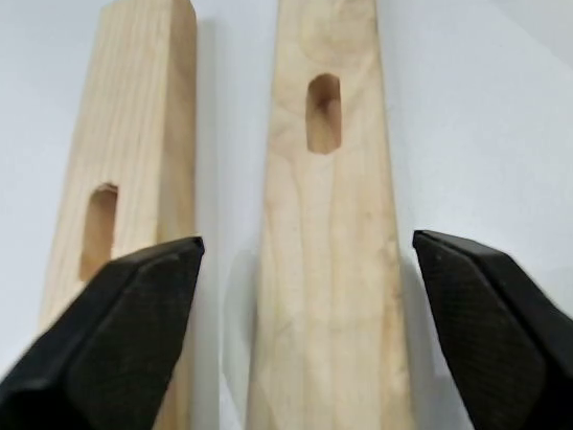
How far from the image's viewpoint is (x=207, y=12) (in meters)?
0.192

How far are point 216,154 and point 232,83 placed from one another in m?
0.041

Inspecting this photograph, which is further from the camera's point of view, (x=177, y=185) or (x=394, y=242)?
(x=177, y=185)

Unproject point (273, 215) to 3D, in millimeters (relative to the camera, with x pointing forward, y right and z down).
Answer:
(110, -4, 0)

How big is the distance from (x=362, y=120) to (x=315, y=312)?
0.226ft

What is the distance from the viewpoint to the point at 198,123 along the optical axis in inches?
6.38

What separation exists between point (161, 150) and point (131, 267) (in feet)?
0.244

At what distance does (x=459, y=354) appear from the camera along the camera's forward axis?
74mm

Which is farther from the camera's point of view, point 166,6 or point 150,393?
point 166,6

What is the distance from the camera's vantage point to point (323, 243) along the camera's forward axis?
100mm

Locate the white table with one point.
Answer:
(483, 120)

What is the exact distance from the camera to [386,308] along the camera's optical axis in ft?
0.291

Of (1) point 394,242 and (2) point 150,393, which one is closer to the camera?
(2) point 150,393

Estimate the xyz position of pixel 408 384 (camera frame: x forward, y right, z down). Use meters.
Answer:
(0.076, 0.030, 0.042)

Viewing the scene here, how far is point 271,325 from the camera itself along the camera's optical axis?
9.8 centimetres

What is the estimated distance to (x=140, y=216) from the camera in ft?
0.388

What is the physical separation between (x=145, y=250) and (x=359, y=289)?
6.0cm

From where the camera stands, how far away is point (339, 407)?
7.7 centimetres
